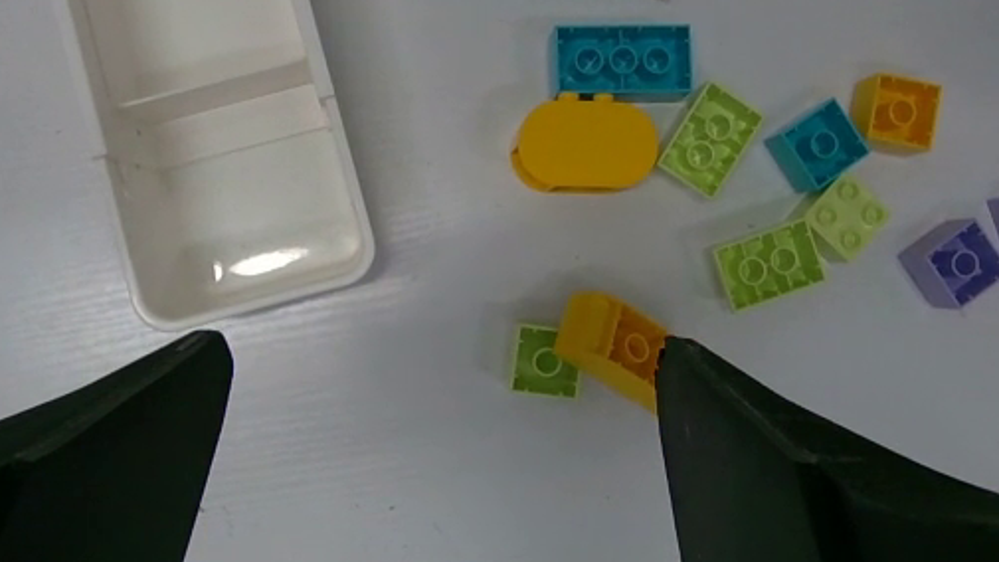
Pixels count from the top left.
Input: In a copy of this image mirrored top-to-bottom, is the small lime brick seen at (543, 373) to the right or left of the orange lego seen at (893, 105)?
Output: left
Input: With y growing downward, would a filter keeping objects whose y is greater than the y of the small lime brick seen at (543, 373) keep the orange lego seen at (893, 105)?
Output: no
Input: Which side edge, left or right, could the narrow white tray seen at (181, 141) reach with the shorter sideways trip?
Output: left
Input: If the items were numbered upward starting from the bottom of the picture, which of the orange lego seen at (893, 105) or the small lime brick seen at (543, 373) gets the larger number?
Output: the orange lego
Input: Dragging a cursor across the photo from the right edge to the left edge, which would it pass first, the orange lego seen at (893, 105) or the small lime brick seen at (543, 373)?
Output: the orange lego
